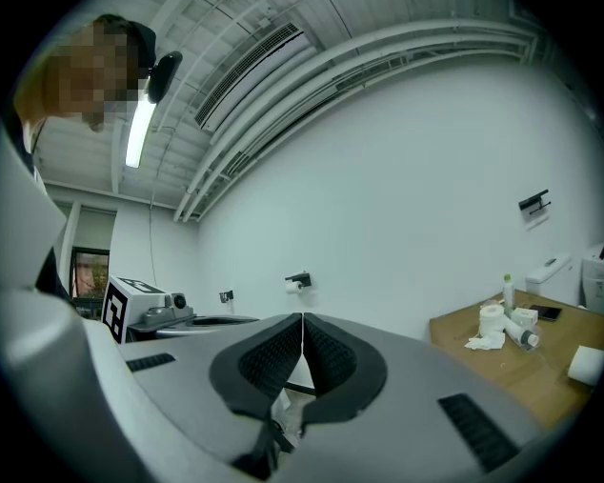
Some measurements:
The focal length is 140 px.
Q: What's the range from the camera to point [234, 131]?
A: Its depth is about 1.128 meters.
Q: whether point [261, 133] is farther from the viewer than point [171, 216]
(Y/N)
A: N
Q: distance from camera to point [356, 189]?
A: It's about 0.928 meters away.
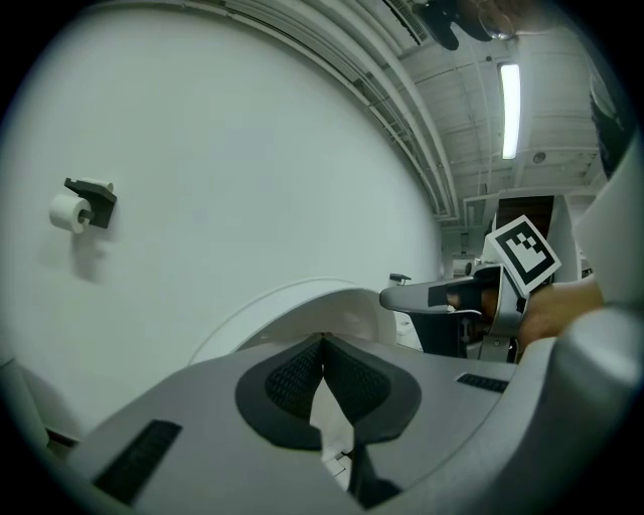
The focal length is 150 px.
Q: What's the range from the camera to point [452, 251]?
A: Its depth is about 3.287 meters.
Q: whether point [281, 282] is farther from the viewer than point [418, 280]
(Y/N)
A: N
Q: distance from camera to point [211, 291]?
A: It's about 0.418 meters away.
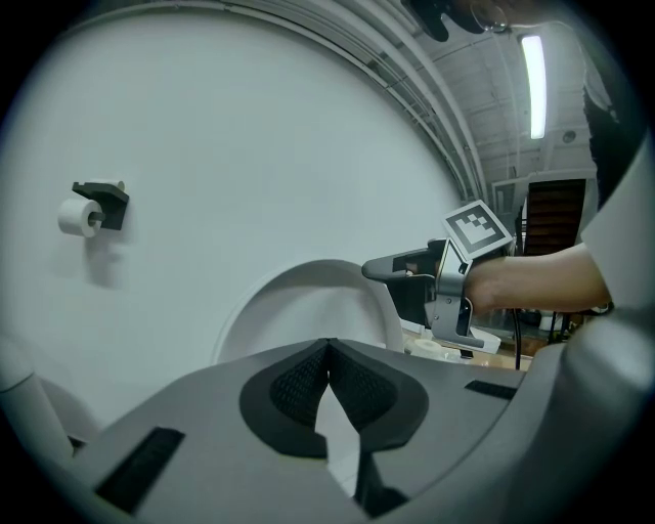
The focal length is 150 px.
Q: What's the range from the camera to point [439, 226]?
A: Its depth is about 1.329 meters.
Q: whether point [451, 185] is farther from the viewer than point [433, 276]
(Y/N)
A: Y
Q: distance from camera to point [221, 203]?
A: It's about 0.382 meters away.
